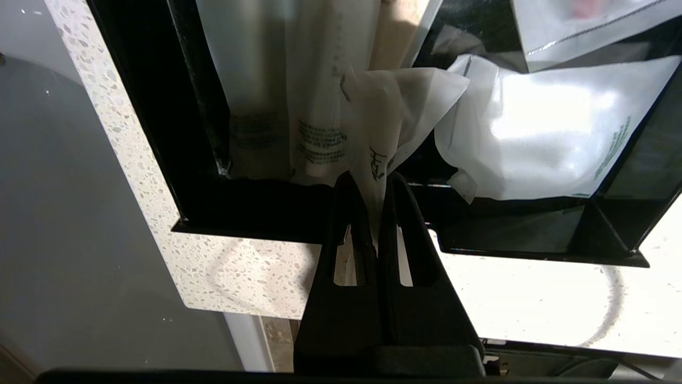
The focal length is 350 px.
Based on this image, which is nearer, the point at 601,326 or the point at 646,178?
the point at 646,178

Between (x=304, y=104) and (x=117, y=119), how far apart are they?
0.124 meters

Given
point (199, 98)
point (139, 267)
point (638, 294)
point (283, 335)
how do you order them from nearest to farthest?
point (199, 98) < point (638, 294) < point (283, 335) < point (139, 267)

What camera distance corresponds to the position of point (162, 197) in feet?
0.733

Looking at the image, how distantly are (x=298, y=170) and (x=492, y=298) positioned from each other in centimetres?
17.3

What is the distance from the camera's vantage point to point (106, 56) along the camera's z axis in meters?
0.171

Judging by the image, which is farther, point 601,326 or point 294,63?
point 601,326

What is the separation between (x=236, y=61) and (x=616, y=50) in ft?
0.465

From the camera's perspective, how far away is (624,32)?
11.7cm

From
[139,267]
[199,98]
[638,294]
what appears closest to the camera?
[199,98]

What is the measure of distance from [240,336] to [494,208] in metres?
0.736

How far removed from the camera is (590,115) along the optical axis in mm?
132

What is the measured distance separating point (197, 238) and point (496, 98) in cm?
20.6

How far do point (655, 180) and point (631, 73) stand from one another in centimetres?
4.4

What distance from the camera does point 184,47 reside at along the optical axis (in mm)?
149

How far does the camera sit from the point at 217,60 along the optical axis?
0.138 m

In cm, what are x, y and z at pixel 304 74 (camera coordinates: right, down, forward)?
(-1.5, -4.7, 13.4)

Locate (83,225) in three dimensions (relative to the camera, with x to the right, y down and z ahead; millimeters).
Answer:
(-763, 84, 1011)

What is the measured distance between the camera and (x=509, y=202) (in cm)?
17.1

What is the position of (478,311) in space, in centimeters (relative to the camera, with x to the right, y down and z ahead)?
(10.0, 8.4, 25.2)

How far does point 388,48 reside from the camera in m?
0.138

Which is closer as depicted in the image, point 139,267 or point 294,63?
point 294,63

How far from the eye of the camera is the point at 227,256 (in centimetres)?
25.0
